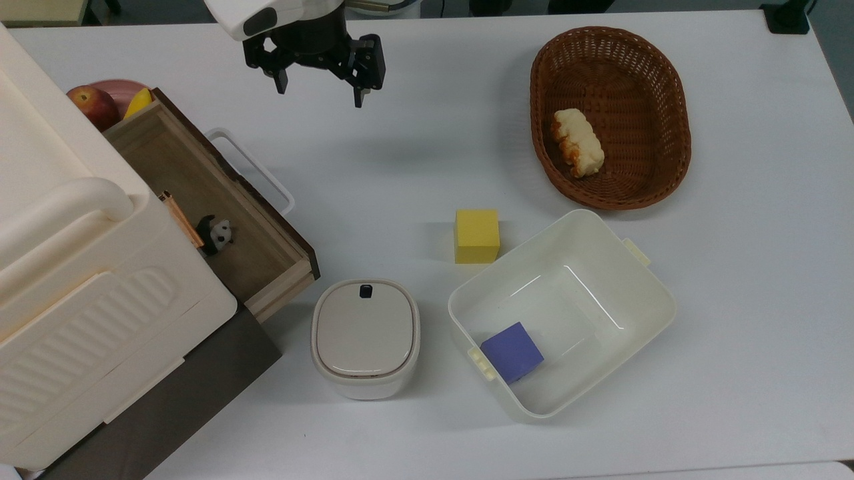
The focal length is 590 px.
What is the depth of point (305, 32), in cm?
55.4
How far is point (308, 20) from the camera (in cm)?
54.6
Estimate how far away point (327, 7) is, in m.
0.528
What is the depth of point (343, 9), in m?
0.569
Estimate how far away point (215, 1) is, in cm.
50.3
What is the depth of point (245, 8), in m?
0.497
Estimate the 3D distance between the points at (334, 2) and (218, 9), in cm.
9.9
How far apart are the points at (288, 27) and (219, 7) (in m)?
0.069
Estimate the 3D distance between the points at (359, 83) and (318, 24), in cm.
11.1
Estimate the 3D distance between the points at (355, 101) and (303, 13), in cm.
17.3
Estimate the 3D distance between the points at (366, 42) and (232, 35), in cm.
15.1
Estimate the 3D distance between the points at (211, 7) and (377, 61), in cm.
18.1
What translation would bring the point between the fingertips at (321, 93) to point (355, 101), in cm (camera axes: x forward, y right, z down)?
-1.5, 4.3, 1.3
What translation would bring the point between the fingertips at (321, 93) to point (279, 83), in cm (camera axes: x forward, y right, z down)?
-2.3, -4.4, -0.6
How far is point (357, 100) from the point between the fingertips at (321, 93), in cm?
5.1
